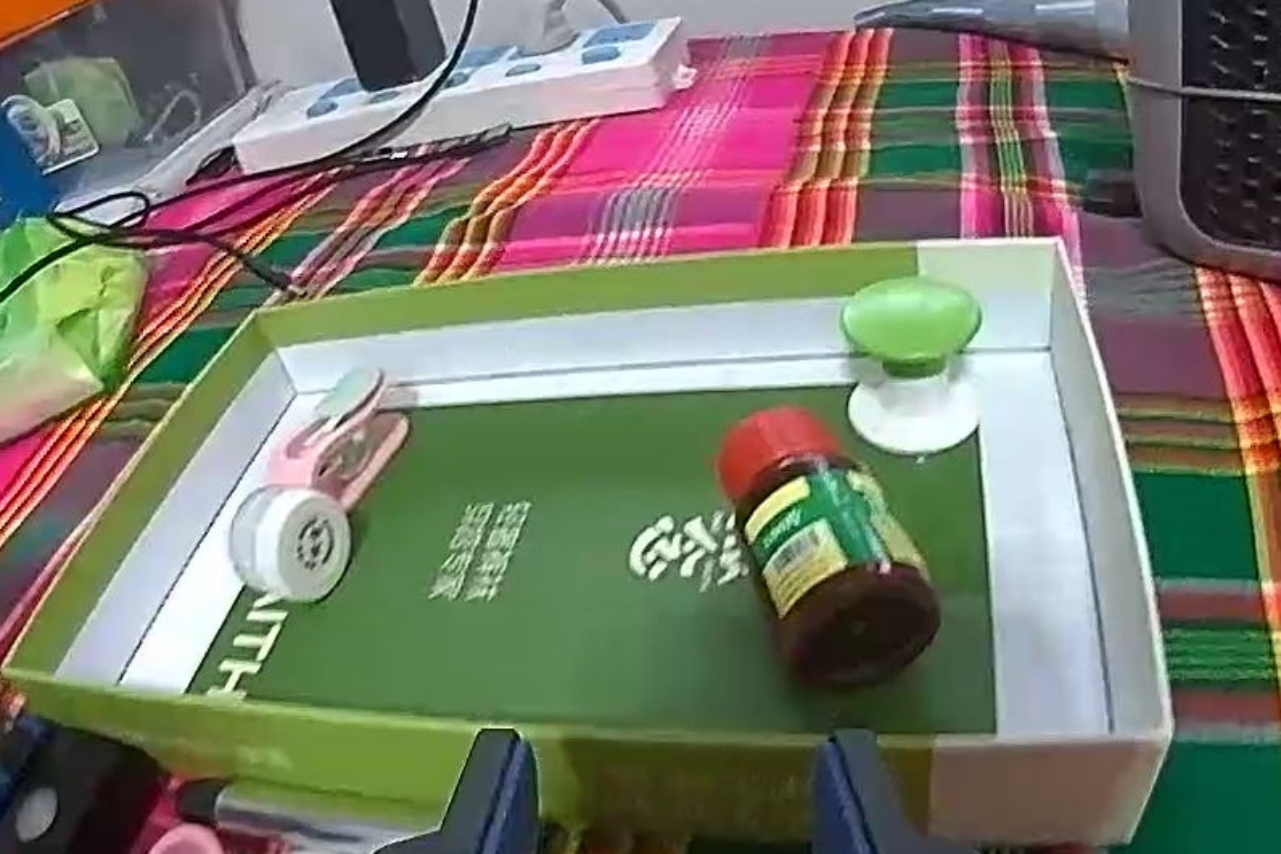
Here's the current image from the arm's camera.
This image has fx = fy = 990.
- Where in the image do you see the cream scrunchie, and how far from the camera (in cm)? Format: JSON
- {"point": null, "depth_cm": null}
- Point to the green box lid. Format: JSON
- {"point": [1128, 624]}
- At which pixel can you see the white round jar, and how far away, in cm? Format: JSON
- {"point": [295, 539], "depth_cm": 22.5}
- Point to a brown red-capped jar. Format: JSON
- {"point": [826, 552]}
